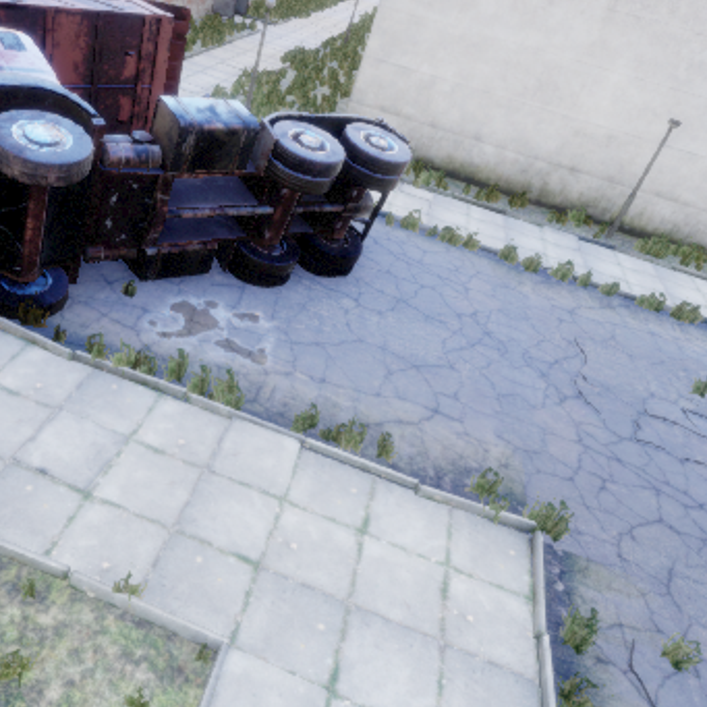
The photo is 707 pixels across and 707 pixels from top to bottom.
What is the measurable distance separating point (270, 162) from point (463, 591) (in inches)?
266

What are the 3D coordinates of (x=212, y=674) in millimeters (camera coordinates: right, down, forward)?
(-1262, 2810, 5801)

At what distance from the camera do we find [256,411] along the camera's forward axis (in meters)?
9.02

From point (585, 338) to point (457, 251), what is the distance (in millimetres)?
3597

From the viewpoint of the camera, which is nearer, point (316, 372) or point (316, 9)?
point (316, 372)

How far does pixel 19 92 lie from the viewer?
26.7 ft

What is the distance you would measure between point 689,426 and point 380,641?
25.3ft

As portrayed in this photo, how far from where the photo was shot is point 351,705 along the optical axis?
6.21 metres

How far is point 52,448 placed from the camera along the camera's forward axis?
7.27 m

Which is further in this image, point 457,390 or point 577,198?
point 577,198

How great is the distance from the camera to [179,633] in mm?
6087

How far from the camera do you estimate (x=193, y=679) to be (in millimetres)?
5854

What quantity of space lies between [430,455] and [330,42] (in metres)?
29.7

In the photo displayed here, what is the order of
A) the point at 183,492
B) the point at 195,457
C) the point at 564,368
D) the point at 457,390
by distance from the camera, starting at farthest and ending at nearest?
the point at 564,368
the point at 457,390
the point at 195,457
the point at 183,492

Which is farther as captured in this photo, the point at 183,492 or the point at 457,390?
the point at 457,390

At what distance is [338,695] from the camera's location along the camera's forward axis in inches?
246

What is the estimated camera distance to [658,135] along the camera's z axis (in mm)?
19152

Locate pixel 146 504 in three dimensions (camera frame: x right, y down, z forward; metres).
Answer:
(-2.32, 1.68, 7.15)

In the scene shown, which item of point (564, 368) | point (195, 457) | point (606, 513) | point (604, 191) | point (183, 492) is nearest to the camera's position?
point (183, 492)

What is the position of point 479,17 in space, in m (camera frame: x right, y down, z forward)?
(3.26, -9.01, 18.17)

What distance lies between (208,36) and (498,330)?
22.0m

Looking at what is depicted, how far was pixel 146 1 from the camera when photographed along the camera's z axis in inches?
580

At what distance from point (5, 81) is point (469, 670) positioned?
8.79 metres
